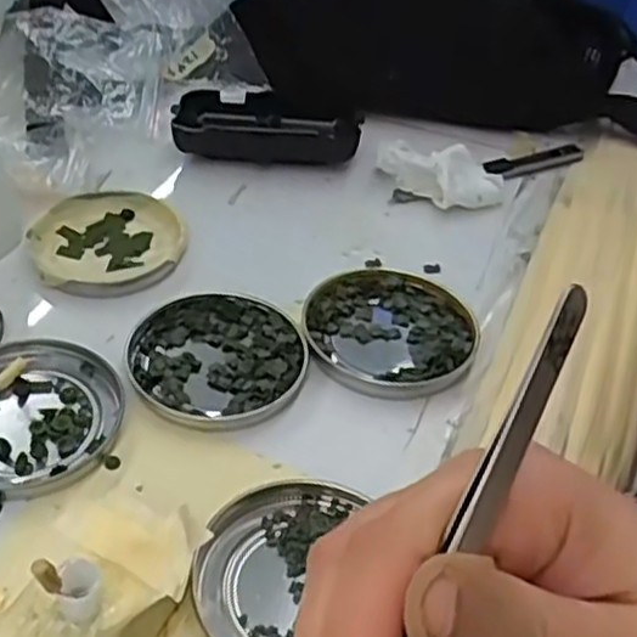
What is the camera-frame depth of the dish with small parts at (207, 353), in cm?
37.1
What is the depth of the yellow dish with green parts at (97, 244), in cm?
43.4
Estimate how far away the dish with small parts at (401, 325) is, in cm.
39.0
